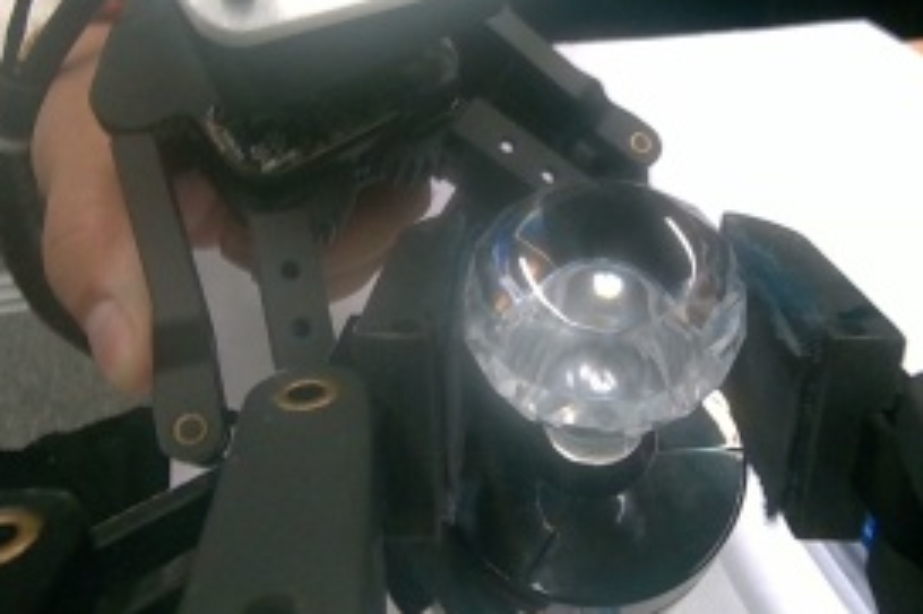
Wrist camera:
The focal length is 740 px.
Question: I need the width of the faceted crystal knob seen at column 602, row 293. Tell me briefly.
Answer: I'd say 3.4 centimetres.

